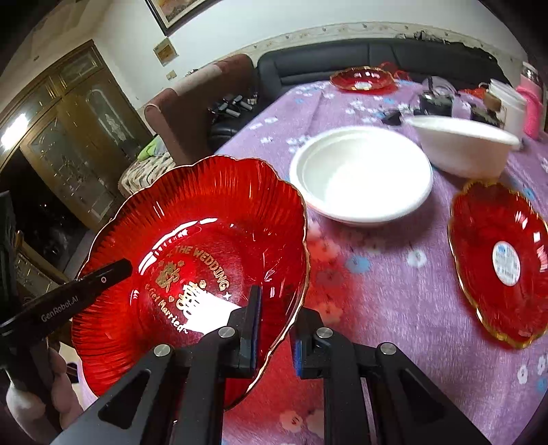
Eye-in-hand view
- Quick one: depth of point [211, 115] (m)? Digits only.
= 1.160
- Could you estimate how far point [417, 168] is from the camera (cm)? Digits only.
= 14.8
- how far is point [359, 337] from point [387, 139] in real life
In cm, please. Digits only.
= 18.7
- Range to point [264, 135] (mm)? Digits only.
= 349
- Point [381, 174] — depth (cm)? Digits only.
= 18.7
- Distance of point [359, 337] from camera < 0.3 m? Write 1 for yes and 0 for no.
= 1
